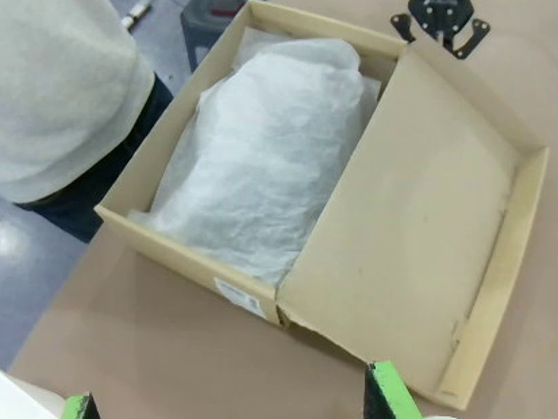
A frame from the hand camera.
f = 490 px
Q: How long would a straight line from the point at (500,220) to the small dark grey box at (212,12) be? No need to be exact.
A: Straight line: 119 centimeters.
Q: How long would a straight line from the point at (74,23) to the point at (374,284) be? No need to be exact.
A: Straight line: 48 centimeters.
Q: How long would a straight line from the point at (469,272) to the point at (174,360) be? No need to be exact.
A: Straight line: 35 centimeters.
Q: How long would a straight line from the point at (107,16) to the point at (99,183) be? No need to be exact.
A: Straight line: 28 centimeters.
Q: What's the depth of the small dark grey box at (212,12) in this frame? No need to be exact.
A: 145 centimeters.
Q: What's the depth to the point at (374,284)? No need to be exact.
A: The camera is 46 centimeters from the point at (374,284).
